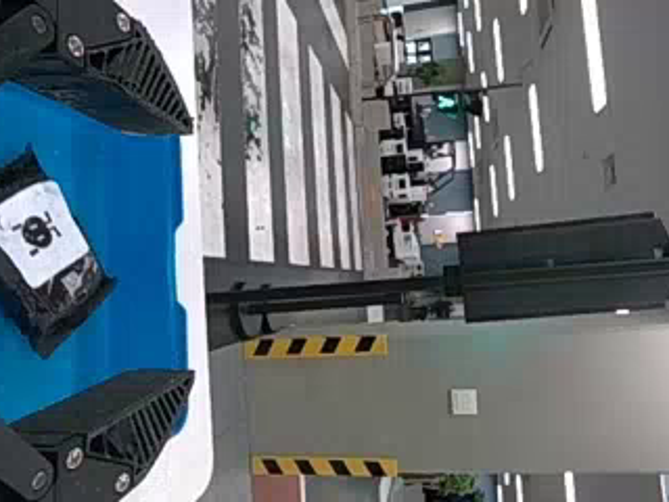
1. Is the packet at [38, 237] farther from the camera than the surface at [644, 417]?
no
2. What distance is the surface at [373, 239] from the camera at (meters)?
approximately 7.53 m
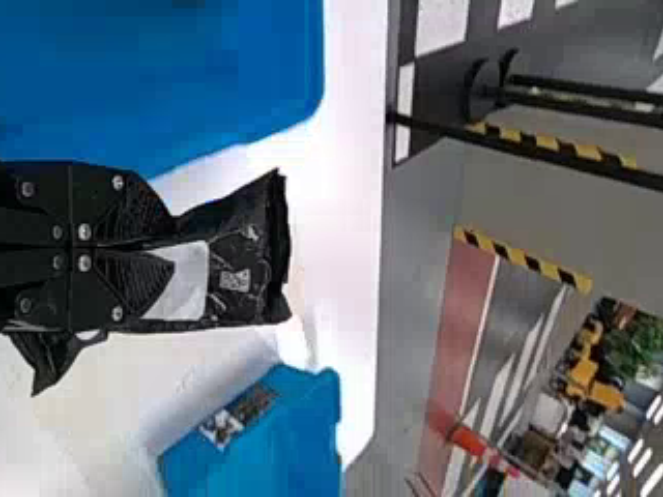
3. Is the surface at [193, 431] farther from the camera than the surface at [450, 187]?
no
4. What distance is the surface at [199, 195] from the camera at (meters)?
approximately 0.38 m
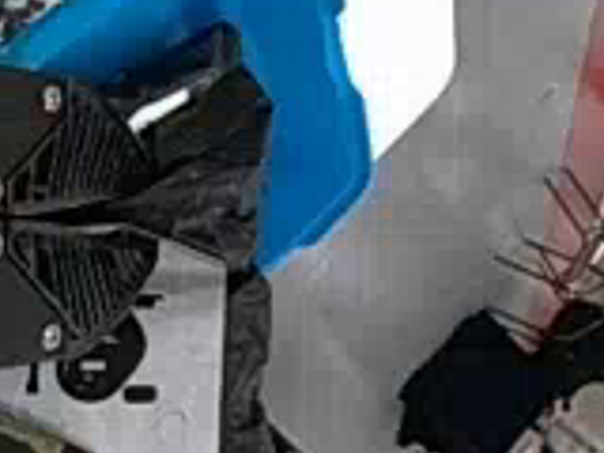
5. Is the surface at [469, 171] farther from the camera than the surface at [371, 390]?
no
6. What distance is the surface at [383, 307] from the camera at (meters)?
approximately 3.85 m
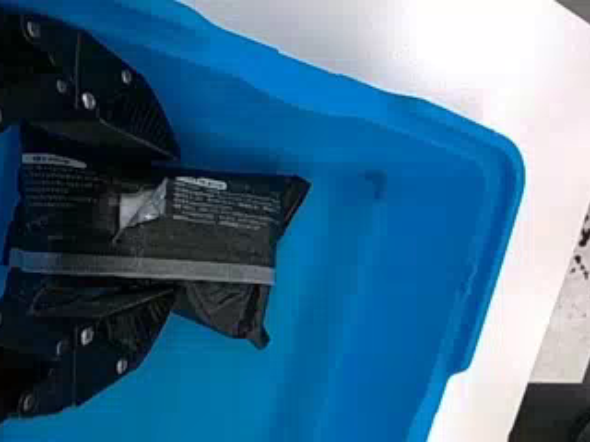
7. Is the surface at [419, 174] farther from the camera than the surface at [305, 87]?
yes
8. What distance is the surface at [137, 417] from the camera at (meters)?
approximately 0.22 m
